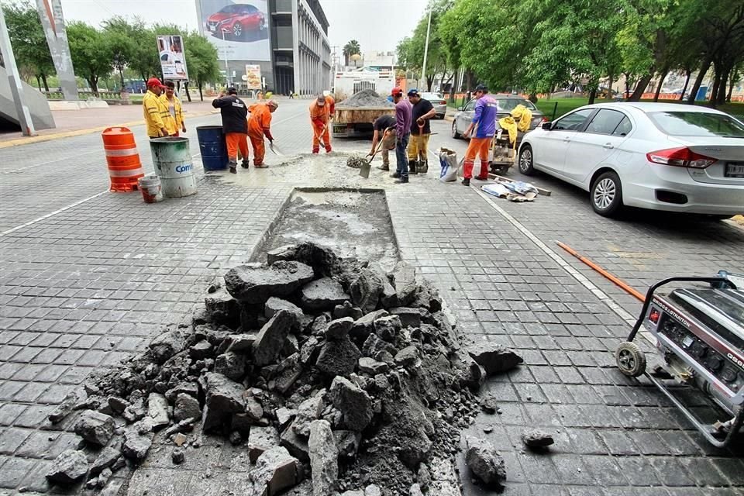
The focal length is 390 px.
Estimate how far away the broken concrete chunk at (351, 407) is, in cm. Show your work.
Edge pixels: (337, 375), (364, 430)
Actual size ≈ 33.0 cm
Size in pixels = √((364 - 337)² + (430 - 375)²) = 61 px
Distance from the camera = focal length · actual size / size in pixels = 390 · 33.0 / 61 = 211.0 cm
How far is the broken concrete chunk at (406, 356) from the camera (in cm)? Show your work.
Edge pixels: (395, 355), (419, 355)
Actual size ≈ 15.3 cm
Size in pixels = 419 - 395 = 24 px
Distance from the camera = focal length · actual size / size in pixels = 390 · 15.3 / 24 = 248.6 cm
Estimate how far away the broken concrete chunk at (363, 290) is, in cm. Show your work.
Edge pixels: (378, 277), (354, 304)
Actual size ≈ 27.7 cm
Size in pixels = √((378 - 354)² + (304 - 277)²) = 36 px
Distance from the camera = focal length · actual size / size in pixels = 390 · 27.7 / 36 = 300.1 cm
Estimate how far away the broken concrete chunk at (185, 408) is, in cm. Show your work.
Edge pixels: (184, 393), (184, 420)
Actual size ≈ 15.9 cm
Size in pixels = 420 - 393 = 27 px
Distance from the camera = focal length · actual size / size in pixels = 390 · 15.9 / 27 = 229.7 cm
